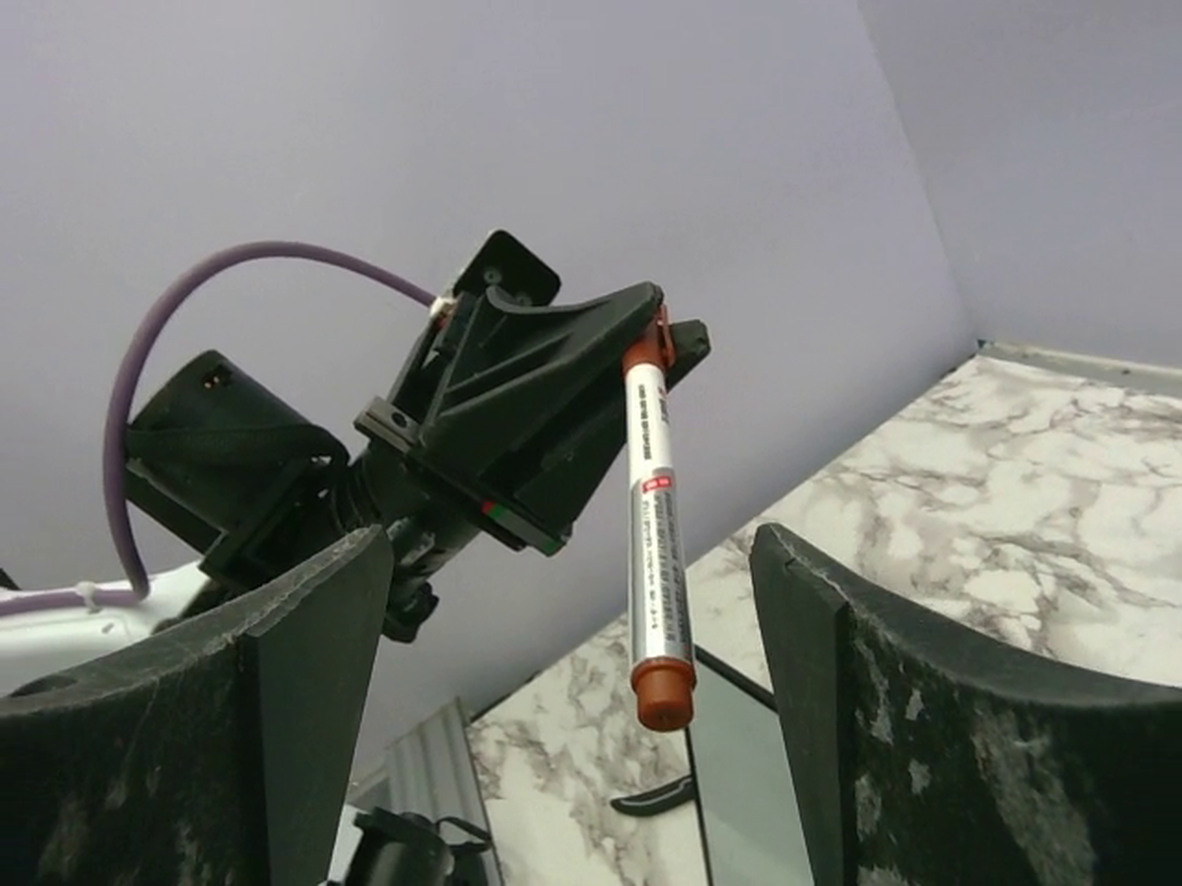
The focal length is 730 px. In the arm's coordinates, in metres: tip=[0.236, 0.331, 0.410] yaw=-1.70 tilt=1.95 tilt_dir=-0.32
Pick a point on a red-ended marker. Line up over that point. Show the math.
Red-ended marker: at (654, 517)
Where the gripper would land: below the image
Error right in the image: about 0.021 m
Error up in the image: about -0.010 m (measured in the arm's xy plane; from this camera angle, the point appears above the landing spot)
Image right, in the arm's axes = (cos(yaw), sin(yaw)) = (cos(-1.70), sin(-1.70)) = (-0.129, -0.992)
Image up, in the arm's axes = (-sin(yaw), cos(yaw)) = (0.992, -0.129)
Move = error right * image right + error up * image up = 0.021 * (-0.129, -0.992) + (-0.010) * (0.992, -0.129) = (-0.013, -0.020) m
Target = tip + move = (0.236, 0.331) + (-0.013, -0.020) = (0.223, 0.311) m
Distance to move = sqrt((-0.013)^2 + (-0.020)^2) = 0.024 m
Already lined up (within 0.02 m)? 0.024 >= 0.02, so no
